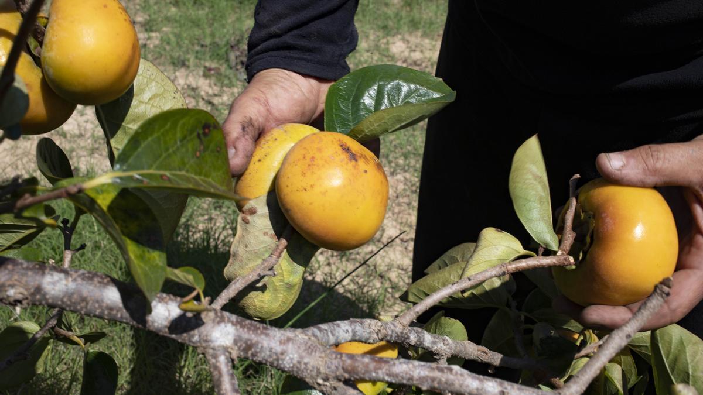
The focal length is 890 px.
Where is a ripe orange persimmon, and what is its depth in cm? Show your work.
Position in the image: (621, 246)
Edge pixels: (594, 304), (648, 188)
Size in pixels = √((648 − 594)² + (304 − 188)²) = 128 px
Real size ≈ 7.7 cm
Depth = focal length × real size / size in pixels = 890 × 7.7 / 128 = 53.5 cm
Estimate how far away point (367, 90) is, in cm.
57.9
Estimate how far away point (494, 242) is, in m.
0.566
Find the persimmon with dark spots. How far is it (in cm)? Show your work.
Position in the image: (333, 191)
Edge pixels: (302, 138), (362, 244)
Size in pixels = √((362 − 302)² + (244 − 138)²) = 122 px
Real size ≈ 6.9 cm
Depth = focal length × real size / size in pixels = 890 × 6.9 / 122 = 50.3 cm
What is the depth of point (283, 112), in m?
0.686
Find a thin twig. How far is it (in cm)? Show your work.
Position in the image: (480, 279)
Edge pixels: (394, 320), (567, 255)
Size in pixels = √((567 − 394)² + (320 − 255)²) = 185 px
Real size ≈ 10.8 cm
Depth = focal length × real size / size in pixels = 890 × 10.8 / 185 = 52.0 cm
